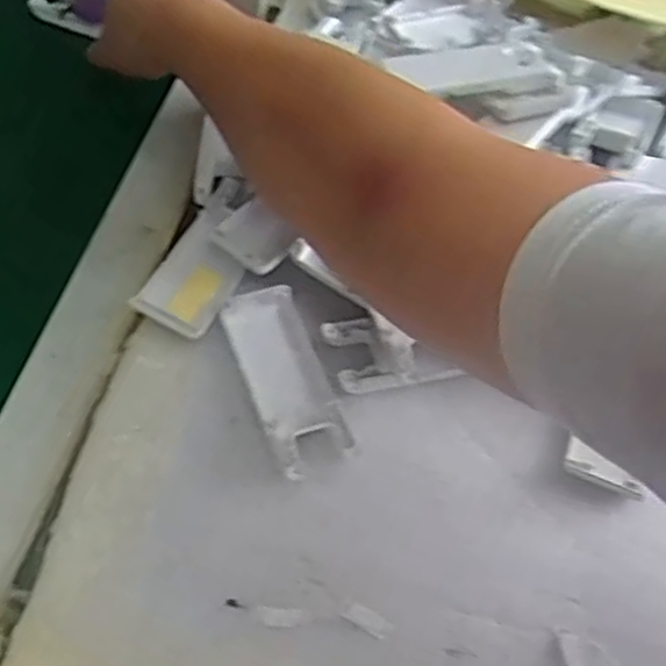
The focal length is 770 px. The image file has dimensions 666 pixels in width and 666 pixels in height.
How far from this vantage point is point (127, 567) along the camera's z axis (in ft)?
1.046

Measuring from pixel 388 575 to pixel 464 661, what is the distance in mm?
46

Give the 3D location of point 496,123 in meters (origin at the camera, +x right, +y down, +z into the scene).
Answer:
(0.087, -0.112, 0.426)

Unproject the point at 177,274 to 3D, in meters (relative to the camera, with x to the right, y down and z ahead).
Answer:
(-0.081, -0.030, 0.392)

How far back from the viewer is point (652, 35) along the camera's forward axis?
55.5 cm

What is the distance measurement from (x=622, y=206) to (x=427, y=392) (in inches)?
5.94

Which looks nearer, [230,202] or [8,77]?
[230,202]

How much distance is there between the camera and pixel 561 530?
1.202 feet

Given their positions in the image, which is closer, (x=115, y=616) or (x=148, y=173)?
(x=115, y=616)

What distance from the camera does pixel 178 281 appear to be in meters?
0.391

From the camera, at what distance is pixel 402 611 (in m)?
0.332

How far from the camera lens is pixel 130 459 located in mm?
347

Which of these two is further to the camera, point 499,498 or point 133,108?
point 133,108

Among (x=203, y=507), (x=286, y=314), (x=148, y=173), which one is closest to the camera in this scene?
(x=203, y=507)

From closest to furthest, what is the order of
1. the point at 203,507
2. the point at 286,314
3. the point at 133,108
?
the point at 203,507 → the point at 286,314 → the point at 133,108

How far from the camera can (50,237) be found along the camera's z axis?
87.4 centimetres

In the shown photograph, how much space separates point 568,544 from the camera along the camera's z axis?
0.362m

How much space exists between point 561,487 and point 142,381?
209mm

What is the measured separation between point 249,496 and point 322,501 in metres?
0.034

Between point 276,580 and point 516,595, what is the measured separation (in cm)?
10.7

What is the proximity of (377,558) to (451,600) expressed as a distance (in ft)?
0.119

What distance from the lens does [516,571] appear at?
1.156 ft

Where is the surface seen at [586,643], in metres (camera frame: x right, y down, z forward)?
(0.107, 0.133, 0.334)
